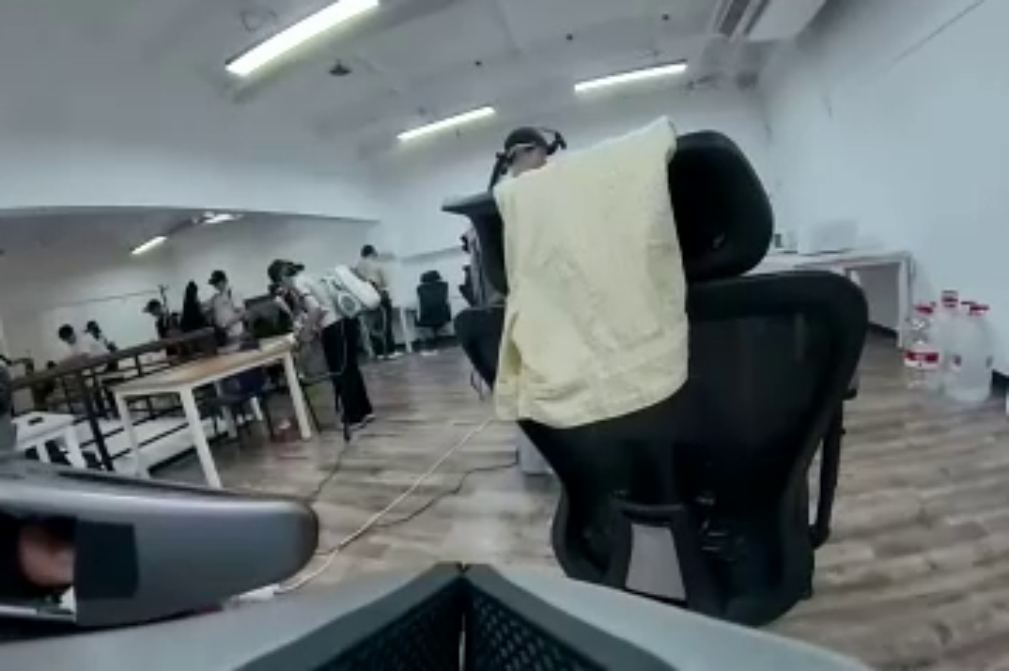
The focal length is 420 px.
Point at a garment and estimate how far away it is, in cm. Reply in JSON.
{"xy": [598, 322], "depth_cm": 28.5}
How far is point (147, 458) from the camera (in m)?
2.680
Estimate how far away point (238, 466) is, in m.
2.611
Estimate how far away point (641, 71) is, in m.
3.596
